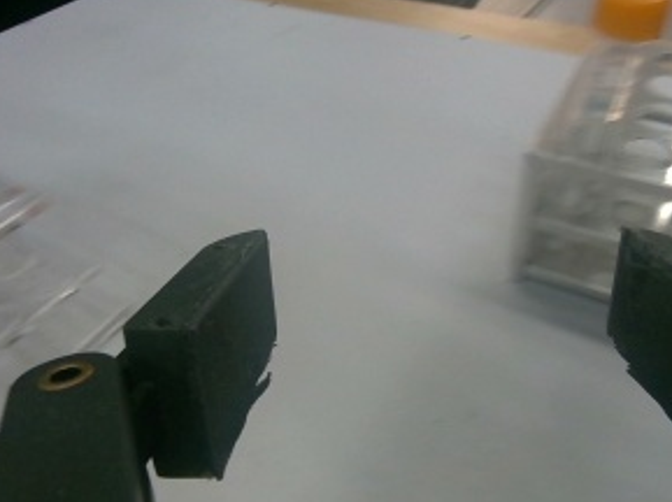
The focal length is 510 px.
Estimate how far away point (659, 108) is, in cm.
19.4
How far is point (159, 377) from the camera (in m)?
0.07
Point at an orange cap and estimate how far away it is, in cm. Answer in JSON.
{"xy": [631, 17], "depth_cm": 13.9}
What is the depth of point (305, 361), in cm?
21.2
